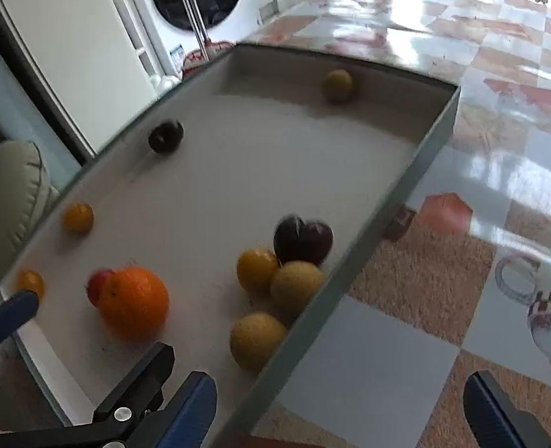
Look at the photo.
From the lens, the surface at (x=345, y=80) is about 24.4 centimeters away.
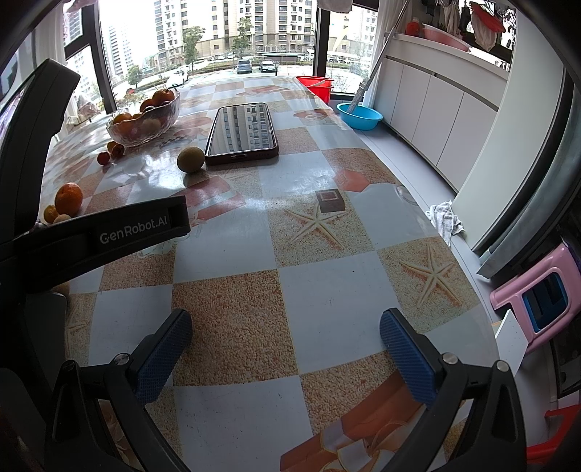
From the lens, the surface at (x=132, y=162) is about 21.5 centimeters away.
